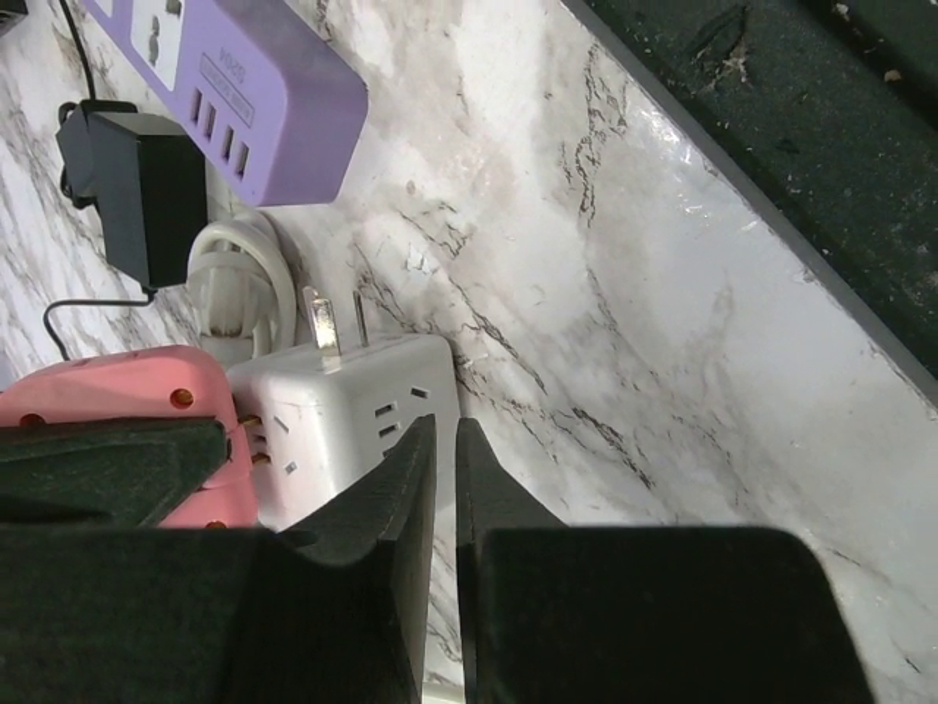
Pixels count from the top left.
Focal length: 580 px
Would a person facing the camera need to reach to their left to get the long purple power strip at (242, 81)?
no
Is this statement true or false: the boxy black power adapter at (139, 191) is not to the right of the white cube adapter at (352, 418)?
true
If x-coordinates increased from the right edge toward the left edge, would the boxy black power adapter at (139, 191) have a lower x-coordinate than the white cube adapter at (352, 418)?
no
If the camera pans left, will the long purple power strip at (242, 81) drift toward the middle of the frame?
yes
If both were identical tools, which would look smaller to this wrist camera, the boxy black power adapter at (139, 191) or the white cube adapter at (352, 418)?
the boxy black power adapter
